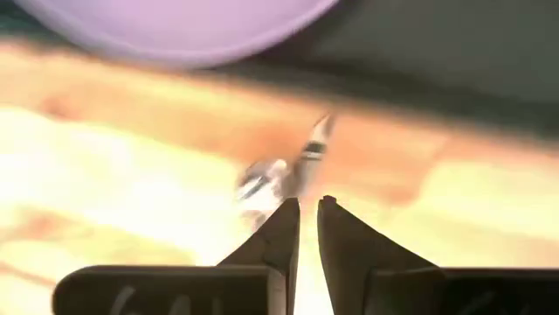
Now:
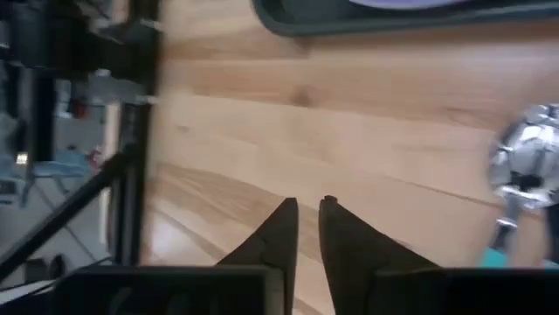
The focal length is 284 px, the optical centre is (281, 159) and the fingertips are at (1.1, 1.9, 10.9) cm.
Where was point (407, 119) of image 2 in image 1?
[171, 147]
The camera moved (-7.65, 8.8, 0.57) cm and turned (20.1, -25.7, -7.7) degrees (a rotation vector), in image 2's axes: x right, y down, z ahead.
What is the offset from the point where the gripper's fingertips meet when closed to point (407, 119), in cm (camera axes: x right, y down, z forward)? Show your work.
Same point in image 1: (171, 147)
Lens distortion: small
With the camera's turn undone = (171, 147) rotated by (-20.1, 25.7, 7.7) degrees = (298, 242)
Disparity in y = 242 - 119 = 123 px
Pixels from centre = 242 - 159 = 83 px
Depth = (focal length × move down - pixels from centre × move ahead) / disparity = (284 × 8.8 - 83 × 0.57) / 123 = (2499.2 - 47.31) / 123 = 2451.89 / 123 = 19.9 cm
Right of the camera = (x - centre x) × depth / focal length = (407 - 281) × 19.9 / 284 = 8.8 cm
Down from the camera = (y - centre y) × depth / focal length = (119 - 159) × 19.9 / 284 = -2.8 cm
From the fingertips = (right, down, depth) - fingertips = (8.8, -2.8, 19.9) - (1.1, 1.9, 10.9) = (7.7, -4.7, 9.0) cm
If I closed now, would that point be between the fingertips? no
